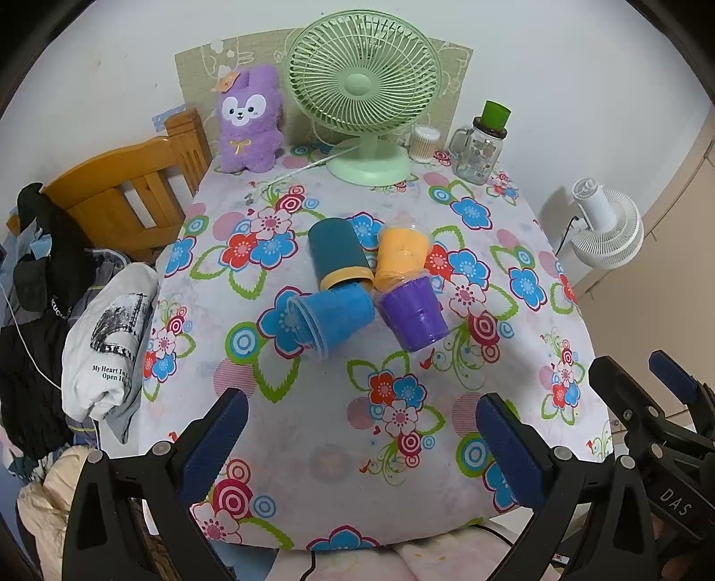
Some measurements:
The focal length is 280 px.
1. What distance separates the purple plush toy at (250,121) from the camera (millimetres)?
approximately 387 mm
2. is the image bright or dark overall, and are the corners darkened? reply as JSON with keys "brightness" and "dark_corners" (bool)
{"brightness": "bright", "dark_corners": true}
3. The blue cup at (331,320) is how far from the camera (millimetres)?
approximately 279 mm
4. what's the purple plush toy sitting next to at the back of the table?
It's next to the green fan.
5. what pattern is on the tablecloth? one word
Floral
6. Give the depth of the purple cup at (416,315) relative to the camera. Give it in millimetres.
approximately 294 mm
7. What's the depth of the wooden chair at (157,195) in this frame (millimetres)?
approximately 526 mm
